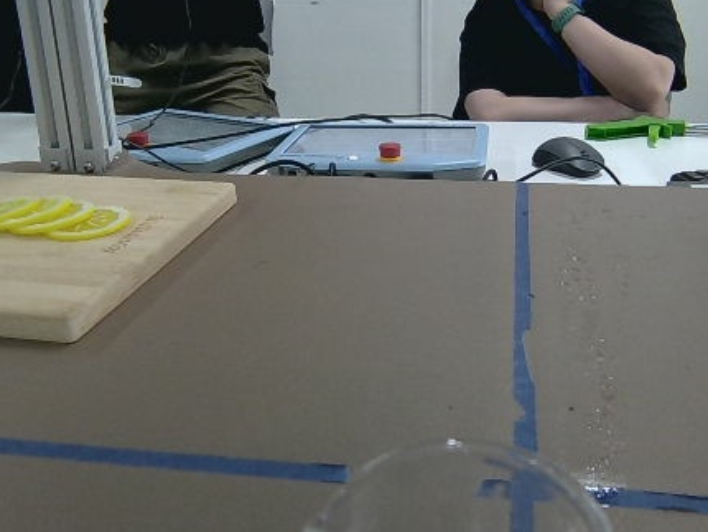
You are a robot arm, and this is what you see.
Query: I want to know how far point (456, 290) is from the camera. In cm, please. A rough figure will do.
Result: 47 cm
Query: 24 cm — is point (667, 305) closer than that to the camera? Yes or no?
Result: no
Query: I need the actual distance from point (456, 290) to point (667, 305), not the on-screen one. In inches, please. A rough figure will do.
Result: 5 in
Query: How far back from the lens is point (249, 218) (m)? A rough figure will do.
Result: 0.60 m
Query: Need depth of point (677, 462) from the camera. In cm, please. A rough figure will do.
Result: 31 cm
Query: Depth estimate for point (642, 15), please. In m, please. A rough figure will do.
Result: 1.43 m
